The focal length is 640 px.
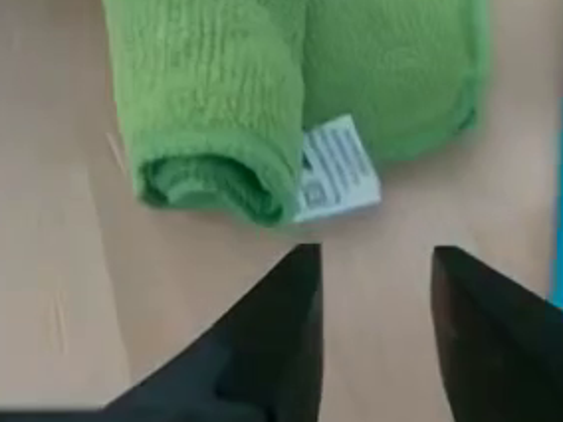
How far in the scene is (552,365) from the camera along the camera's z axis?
6.4 cm

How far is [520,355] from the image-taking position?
6.7 centimetres

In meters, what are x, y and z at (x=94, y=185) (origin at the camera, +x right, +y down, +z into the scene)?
(-0.052, -0.007, 0.184)

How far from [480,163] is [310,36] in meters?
0.06

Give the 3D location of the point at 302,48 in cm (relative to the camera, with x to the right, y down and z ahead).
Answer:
(0.6, -4.3, 16.8)

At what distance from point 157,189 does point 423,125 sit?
66 mm

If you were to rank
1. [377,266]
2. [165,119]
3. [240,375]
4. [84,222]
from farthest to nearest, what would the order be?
[84,222] → [377,266] → [165,119] → [240,375]

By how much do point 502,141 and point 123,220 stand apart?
10.3 cm

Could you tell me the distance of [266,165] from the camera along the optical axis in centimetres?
14.0

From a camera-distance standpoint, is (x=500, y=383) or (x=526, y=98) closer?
(x=500, y=383)

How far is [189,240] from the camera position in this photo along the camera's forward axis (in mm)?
174

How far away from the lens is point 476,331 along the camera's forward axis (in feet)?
0.26

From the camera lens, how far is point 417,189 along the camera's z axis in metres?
0.16

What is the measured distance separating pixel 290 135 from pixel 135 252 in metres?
0.06

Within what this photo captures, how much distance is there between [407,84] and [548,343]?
102 mm

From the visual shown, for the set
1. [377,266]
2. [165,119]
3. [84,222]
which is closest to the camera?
[165,119]

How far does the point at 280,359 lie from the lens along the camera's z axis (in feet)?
0.22

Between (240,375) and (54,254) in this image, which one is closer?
(240,375)

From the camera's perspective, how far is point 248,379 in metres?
0.07

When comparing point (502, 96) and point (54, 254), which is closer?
point (502, 96)

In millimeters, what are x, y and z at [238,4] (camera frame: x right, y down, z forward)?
(-9, -46, 141)

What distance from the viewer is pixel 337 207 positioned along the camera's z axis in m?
0.16
